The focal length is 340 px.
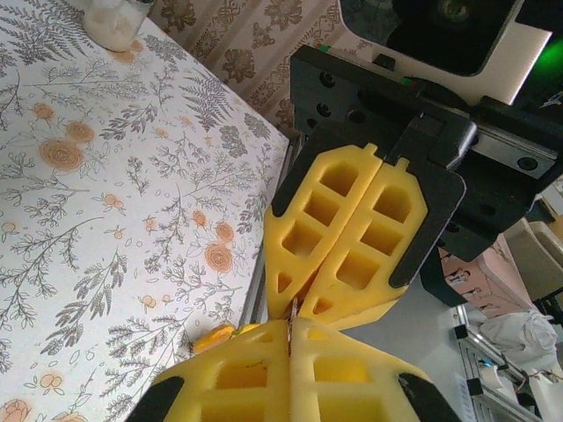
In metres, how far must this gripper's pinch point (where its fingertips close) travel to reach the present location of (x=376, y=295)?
0.028

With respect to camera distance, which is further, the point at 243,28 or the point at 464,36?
the point at 243,28

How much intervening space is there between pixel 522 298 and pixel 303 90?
735mm

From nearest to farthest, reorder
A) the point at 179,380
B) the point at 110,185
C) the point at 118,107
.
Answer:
the point at 179,380, the point at 110,185, the point at 118,107

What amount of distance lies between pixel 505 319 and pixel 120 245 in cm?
135.5

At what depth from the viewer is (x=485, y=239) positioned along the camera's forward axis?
138 mm

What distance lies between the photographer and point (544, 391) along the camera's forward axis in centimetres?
78.8

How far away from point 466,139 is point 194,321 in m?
0.325

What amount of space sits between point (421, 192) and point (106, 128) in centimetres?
40.7

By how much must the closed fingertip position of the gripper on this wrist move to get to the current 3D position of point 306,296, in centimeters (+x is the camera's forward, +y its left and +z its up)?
(1.3, -0.5, 0.8)

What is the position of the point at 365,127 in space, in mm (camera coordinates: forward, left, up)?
(119, -28, 29)

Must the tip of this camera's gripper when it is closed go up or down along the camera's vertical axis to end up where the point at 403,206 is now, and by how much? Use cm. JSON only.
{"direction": "up", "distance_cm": 3.6}

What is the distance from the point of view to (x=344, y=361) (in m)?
0.071

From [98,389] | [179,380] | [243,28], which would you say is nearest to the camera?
[179,380]

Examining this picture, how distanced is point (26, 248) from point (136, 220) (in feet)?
0.344

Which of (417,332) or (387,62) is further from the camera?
(417,332)

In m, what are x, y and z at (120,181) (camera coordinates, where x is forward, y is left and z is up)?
(0.384, 0.185, 0.034)

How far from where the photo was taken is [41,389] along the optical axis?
0.825 ft

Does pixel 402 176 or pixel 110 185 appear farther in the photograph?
pixel 110 185

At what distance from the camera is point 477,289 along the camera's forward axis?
2.197 ft

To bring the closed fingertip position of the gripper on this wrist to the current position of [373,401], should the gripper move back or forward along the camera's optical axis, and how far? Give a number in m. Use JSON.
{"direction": "back", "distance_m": 0.035}

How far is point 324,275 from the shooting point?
0.349 ft

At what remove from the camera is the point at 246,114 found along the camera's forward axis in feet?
2.091

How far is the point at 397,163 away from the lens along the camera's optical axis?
0.110 meters

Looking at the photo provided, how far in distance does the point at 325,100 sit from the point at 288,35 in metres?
0.557

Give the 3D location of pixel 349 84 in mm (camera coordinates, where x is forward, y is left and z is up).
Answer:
(122, -23, 45)

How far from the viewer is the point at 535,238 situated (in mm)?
2862
